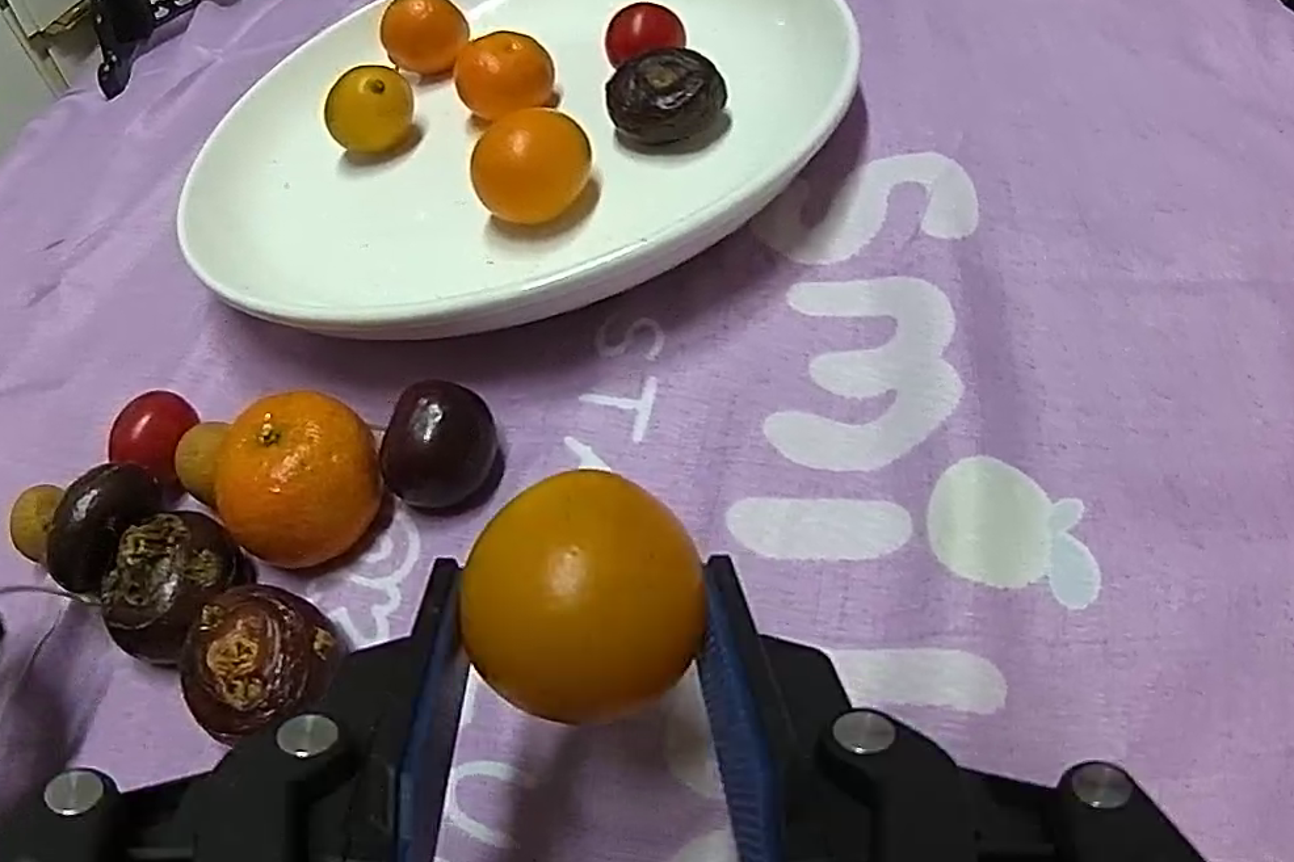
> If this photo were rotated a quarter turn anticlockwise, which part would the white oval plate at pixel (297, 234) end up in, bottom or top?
bottom
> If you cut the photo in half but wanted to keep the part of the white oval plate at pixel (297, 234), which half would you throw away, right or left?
right
